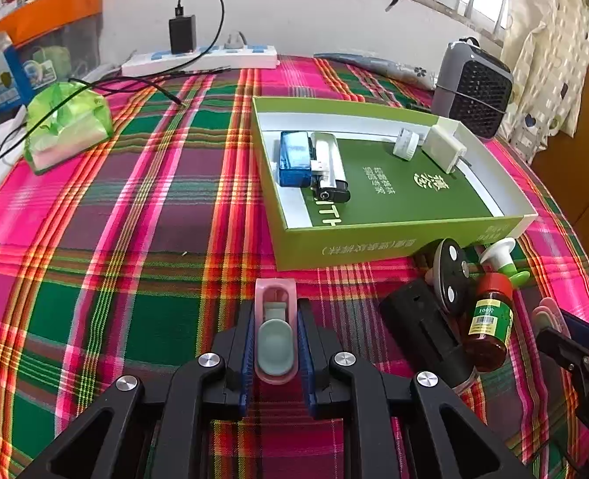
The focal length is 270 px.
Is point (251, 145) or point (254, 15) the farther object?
point (254, 15)

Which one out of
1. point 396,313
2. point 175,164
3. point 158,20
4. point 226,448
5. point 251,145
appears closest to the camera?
point 226,448

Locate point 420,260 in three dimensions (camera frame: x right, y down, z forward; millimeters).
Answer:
(83, 14, 165)

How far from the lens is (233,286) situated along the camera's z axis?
0.136 m

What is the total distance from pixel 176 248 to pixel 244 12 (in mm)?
578

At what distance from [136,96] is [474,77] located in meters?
0.430

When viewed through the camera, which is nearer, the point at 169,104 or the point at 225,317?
the point at 225,317

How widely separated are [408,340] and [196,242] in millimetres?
127

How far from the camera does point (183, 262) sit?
14.1 centimetres

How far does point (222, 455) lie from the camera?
8.5cm

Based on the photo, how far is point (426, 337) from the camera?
112 mm

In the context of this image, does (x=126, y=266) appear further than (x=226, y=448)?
Yes

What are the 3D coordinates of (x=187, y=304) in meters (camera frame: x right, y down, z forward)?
(-0.054, 0.033, 0.127)

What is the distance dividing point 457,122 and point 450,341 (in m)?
0.261

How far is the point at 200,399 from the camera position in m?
0.060

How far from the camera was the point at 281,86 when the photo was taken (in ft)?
1.003

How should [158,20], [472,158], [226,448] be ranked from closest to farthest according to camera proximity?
[226,448], [472,158], [158,20]

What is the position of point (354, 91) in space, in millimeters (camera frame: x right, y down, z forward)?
(91, -214, 345)

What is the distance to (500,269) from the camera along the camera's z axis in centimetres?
14.6

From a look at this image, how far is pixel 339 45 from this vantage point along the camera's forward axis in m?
0.525

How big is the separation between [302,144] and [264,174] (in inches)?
2.01

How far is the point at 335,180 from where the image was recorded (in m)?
0.181

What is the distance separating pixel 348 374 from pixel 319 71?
44.4 centimetres
